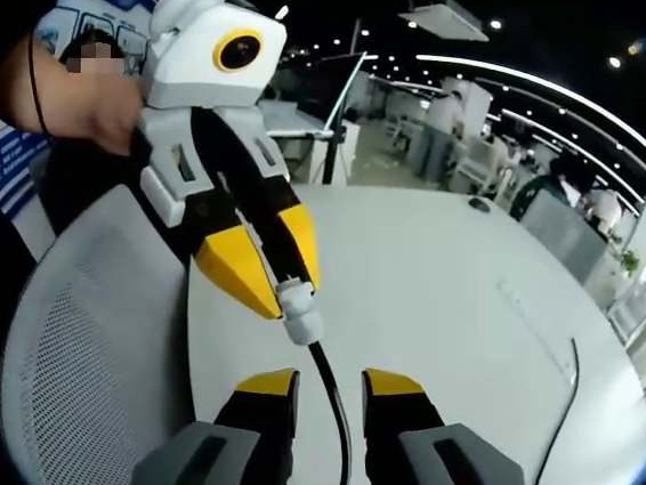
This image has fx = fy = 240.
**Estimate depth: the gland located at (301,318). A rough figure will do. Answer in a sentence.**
In this image, the depth of the gland located at (301,318) is roughly 113 millimeters.

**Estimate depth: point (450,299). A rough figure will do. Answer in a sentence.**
In this image, the depth of point (450,299) is roughly 372 millimeters.

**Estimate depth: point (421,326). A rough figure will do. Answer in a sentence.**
In this image, the depth of point (421,326) is roughly 317 millimeters.

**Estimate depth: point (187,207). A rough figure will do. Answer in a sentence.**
In this image, the depth of point (187,207) is roughly 97 millimeters.

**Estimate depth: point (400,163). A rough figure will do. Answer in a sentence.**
In this image, the depth of point (400,163) is roughly 3834 millimeters.

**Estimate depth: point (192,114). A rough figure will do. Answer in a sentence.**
In this image, the depth of point (192,114) is roughly 116 millimeters.

